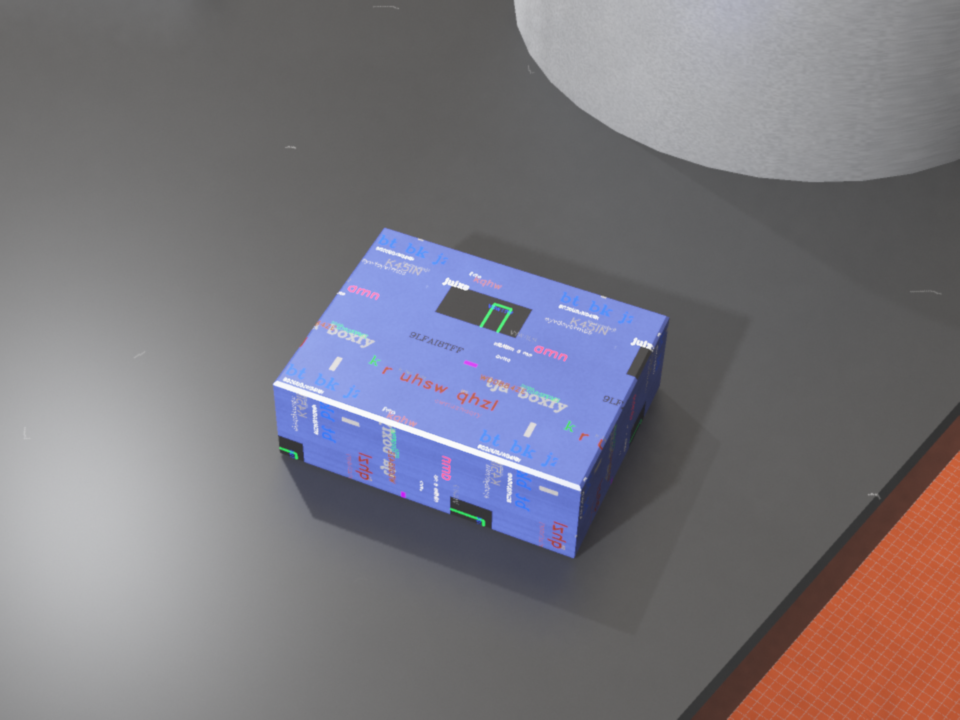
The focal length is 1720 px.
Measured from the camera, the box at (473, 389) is 17.6 inches away.
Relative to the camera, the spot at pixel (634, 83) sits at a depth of 21.6 inches.
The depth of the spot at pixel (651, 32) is 20.9 inches.
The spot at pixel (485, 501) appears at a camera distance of 17.5 inches.
